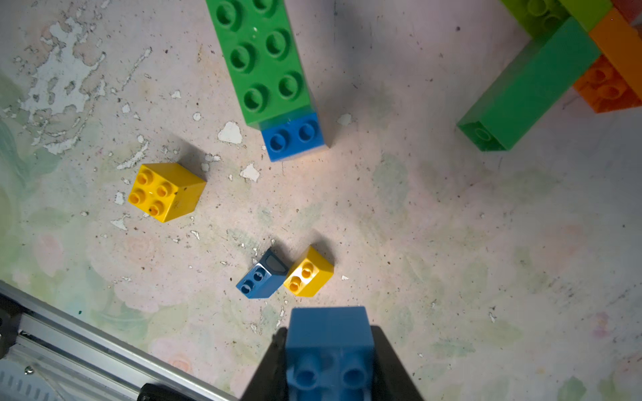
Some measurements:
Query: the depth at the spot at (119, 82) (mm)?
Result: approximately 198 mm
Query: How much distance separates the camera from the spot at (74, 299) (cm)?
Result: approximately 24.2 cm
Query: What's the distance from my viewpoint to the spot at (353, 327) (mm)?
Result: approximately 82 mm
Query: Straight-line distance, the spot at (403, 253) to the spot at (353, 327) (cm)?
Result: approximately 14.9 cm
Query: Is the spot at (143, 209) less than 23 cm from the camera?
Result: yes
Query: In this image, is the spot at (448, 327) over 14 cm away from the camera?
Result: yes
